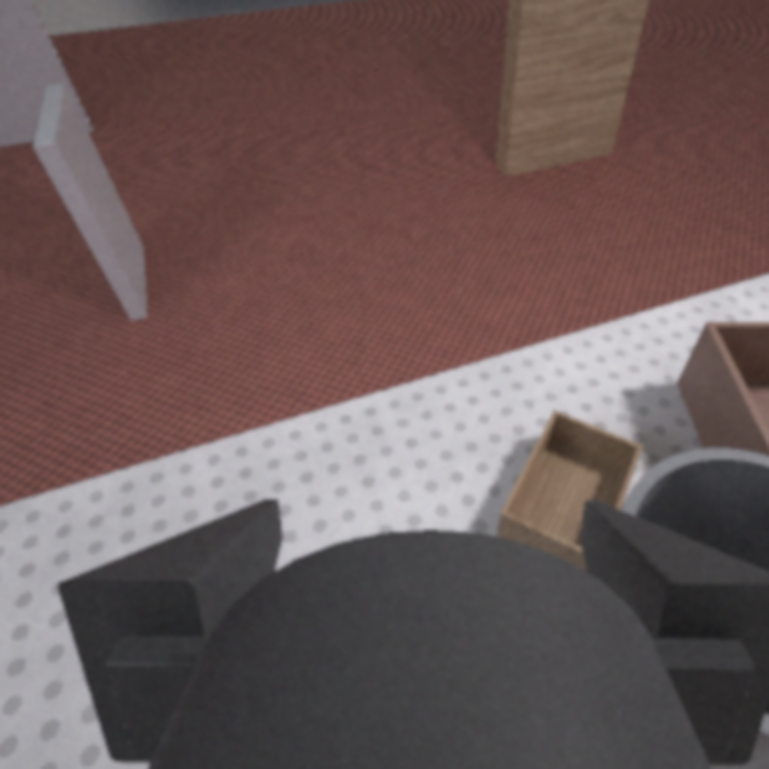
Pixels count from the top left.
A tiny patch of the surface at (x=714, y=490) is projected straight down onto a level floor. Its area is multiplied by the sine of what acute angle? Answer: 0°
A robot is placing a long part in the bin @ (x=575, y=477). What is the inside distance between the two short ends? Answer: 7 centimetres
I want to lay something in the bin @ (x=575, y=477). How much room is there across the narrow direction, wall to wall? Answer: 5 centimetres
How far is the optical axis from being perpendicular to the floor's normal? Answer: 49°
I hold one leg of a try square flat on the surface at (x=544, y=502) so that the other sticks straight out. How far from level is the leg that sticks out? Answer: 90°
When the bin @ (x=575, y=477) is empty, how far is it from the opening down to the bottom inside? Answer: 2 centimetres
